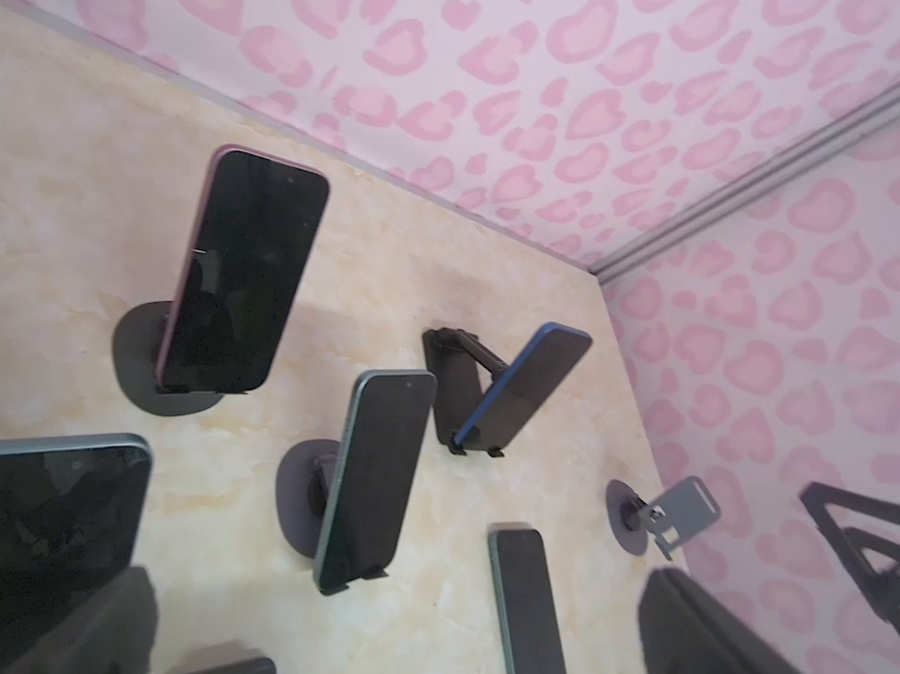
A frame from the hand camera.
Prompt: If this image were split down the middle into two tiles, which tile would hold the round stand @ <298, 494>, right or left?
Response: Left

Prompt: If the camera image were accidentally flipped horizontally twice, which side of the gripper would the blue phone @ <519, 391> be on, right or left?
Response: Right

